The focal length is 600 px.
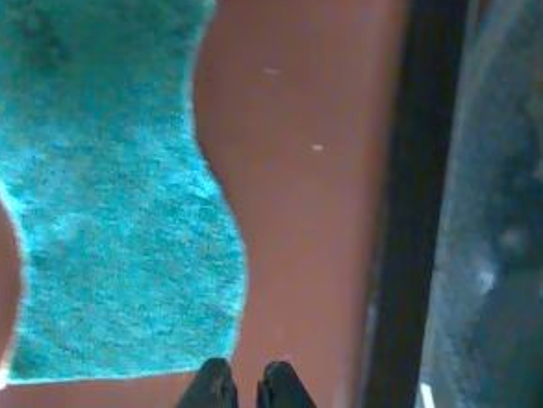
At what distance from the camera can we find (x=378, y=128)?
216mm

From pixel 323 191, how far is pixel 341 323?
4.8 centimetres

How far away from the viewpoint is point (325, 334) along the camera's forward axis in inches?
8.56

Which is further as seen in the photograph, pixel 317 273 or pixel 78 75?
pixel 317 273

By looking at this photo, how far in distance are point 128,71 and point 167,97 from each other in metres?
0.015

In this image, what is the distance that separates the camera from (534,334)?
25.0cm

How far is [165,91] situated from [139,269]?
0.194 ft

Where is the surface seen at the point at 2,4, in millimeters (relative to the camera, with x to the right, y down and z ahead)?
(-83, -61, 179)

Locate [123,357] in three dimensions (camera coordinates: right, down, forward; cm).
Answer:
(-4.9, 5.1, 20.0)

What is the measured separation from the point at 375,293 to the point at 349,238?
2.2 centimetres

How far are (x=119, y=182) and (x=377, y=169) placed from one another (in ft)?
0.294

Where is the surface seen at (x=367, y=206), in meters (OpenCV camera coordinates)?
(0.034, 0.001, 0.216)

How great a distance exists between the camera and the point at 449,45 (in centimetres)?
19.5

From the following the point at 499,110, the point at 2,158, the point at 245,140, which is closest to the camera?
the point at 2,158

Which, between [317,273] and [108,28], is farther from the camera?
[317,273]

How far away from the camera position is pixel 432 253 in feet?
0.640

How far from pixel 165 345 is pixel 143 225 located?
0.042 metres

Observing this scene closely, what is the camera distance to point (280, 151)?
0.684ft

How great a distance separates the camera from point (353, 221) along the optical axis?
21.6cm

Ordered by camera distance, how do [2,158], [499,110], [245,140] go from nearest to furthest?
[2,158], [245,140], [499,110]

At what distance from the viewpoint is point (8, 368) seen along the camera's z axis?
190mm

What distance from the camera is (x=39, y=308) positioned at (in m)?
0.191

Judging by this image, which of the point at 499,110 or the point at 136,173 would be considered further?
the point at 499,110
